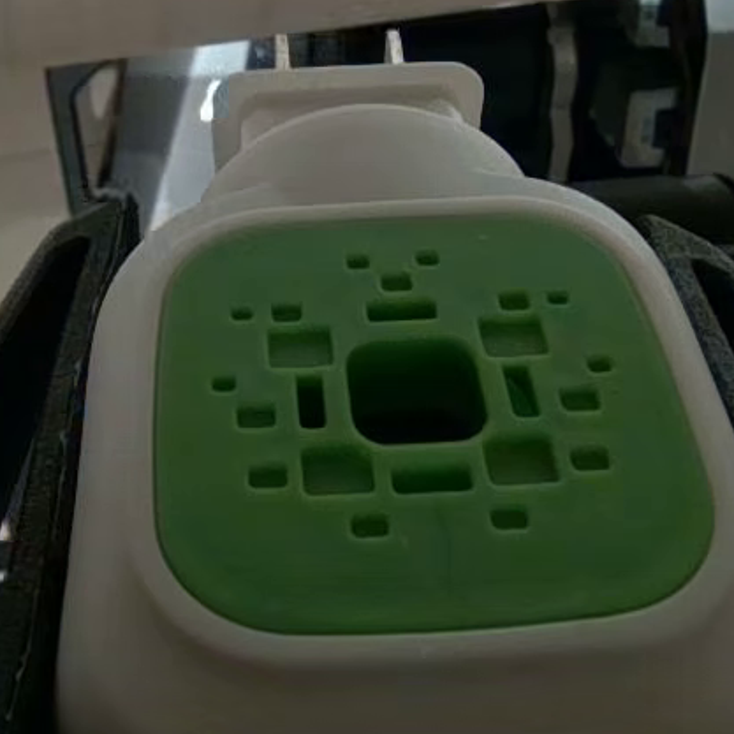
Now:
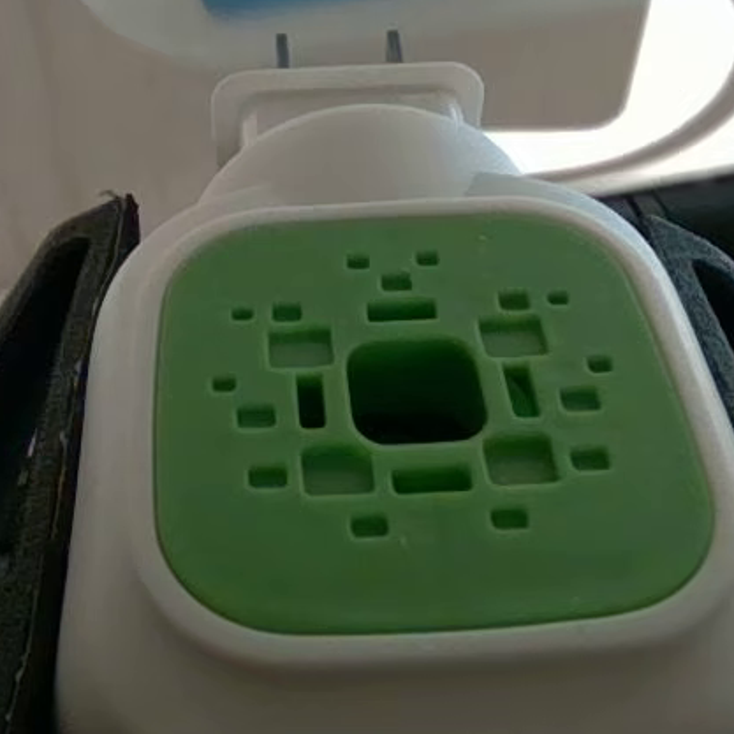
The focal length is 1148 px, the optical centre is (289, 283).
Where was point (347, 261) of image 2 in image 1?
on the gripper
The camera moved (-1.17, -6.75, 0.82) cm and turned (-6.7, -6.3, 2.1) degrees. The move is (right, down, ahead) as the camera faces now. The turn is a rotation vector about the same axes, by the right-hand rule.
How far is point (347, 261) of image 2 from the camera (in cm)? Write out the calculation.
Same point in image 1: it moves with the camera, so can't triangulate
Estimated depth ≈ 8.6 cm
